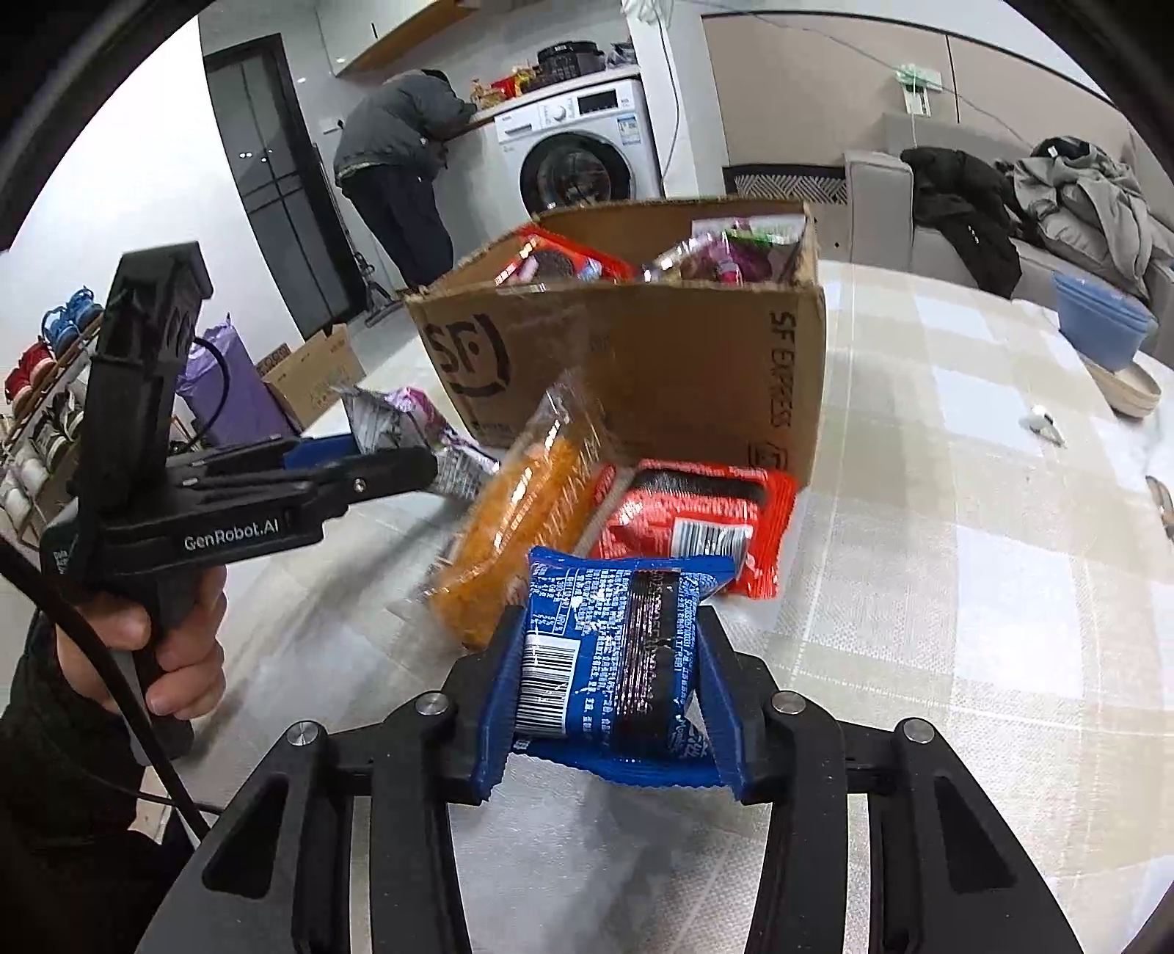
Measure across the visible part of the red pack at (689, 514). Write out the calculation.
Real span ≈ 6.8 cm
Opposite edges: (623, 497), (780, 538)
Span in the image = √((780 − 623)² + (538 − 497)²) = 162 px
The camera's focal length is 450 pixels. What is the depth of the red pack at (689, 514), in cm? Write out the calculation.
Depth = focal length × real span / span in the image = 450 × 6.8 / 162 = 18.9 cm
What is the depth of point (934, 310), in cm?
32.7
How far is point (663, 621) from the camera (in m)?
0.111
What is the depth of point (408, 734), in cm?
6.4
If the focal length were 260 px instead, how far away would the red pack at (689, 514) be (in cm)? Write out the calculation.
Depth = focal length × real span / span in the image = 260 × 6.8 / 162 = 10.9 cm
